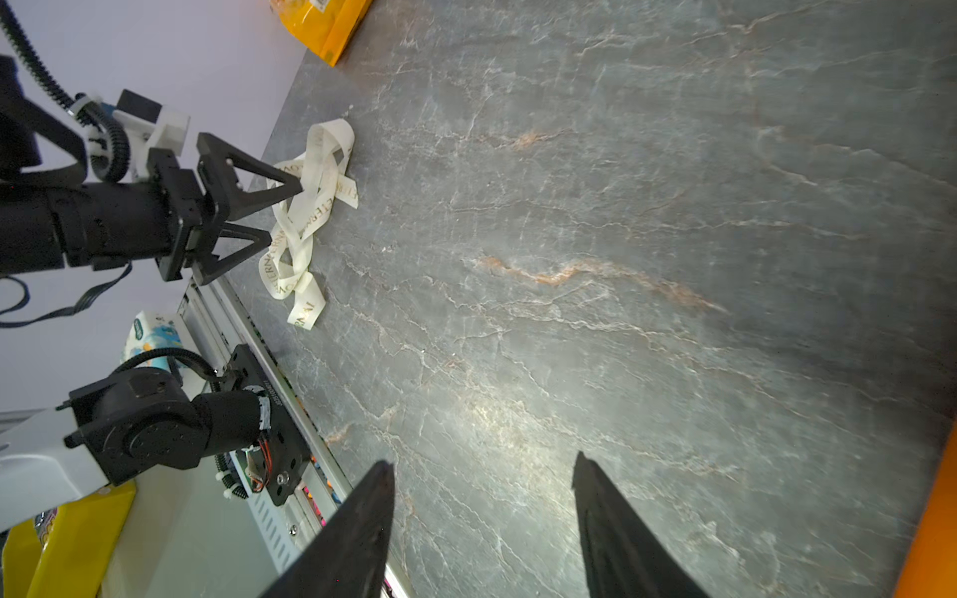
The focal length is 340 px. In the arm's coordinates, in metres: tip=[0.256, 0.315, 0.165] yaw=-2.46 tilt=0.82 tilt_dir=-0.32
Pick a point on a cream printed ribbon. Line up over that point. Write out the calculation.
Cream printed ribbon: pixel (304, 213)
Going straight down, the gripper lands at: (594, 409)
Offset right in the picture ≈ -0.321 m
Offset up in the picture ≈ 0.193 m
Picture right, in the arm's axes = (cos(yaw), sin(yaw)) = (cos(-2.46), sin(-2.46)) = (-0.777, -0.630)
Picture up, in the arm's axes = (-sin(yaw), cos(yaw)) = (0.630, -0.777)
Move = offset right · picture right + offset up · picture up = -0.321 · (-0.777, -0.630) + 0.193 · (0.630, -0.777) = (0.371, 0.052) m
New position = tip + move = (0.256, 0.315) + (0.371, 0.052) = (0.627, 0.367) m
Length of the move = √(0.371² + 0.052²) = 0.375 m
Lined up already (within 0.02 m)? 0.375 ≥ 0.02, so no
